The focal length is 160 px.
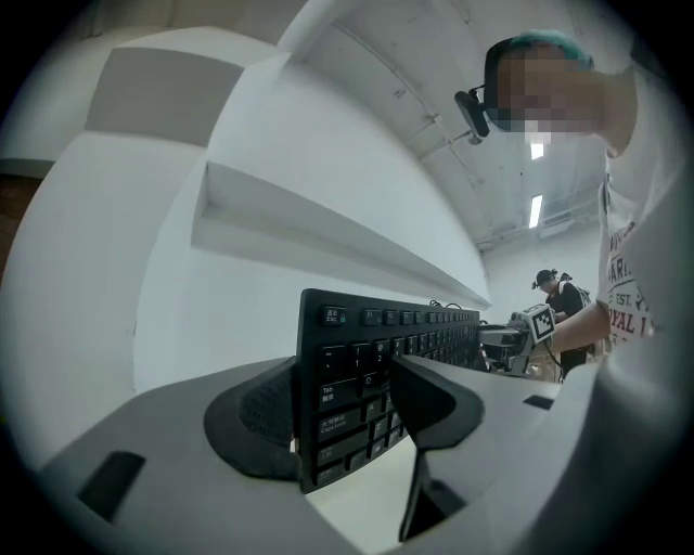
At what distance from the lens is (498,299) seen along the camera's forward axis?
3346 mm

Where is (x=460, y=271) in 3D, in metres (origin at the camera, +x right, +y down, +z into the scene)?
(1.048, -0.045, 1.364)

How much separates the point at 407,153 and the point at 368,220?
1.469 metres

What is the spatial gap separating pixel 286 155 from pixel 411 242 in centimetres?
64.2

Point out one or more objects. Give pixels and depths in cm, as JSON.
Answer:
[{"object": "keyboard", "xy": [357, 379], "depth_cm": 9.8}]

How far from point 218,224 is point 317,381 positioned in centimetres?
51.7

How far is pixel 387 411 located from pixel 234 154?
0.544 m

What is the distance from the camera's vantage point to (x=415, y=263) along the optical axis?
0.886m

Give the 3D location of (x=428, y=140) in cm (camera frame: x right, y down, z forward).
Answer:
(95.4, -162.3, 149.8)

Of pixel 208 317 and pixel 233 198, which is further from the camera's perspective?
pixel 233 198

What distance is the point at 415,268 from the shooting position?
94.5cm

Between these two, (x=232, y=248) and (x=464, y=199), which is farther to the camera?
(x=464, y=199)

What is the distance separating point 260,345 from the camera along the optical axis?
0.392m

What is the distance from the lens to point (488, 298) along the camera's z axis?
2796mm

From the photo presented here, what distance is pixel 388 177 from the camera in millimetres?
833

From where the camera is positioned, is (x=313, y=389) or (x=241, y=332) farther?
(x=241, y=332)

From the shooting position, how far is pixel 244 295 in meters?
0.402

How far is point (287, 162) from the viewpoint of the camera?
0.397m
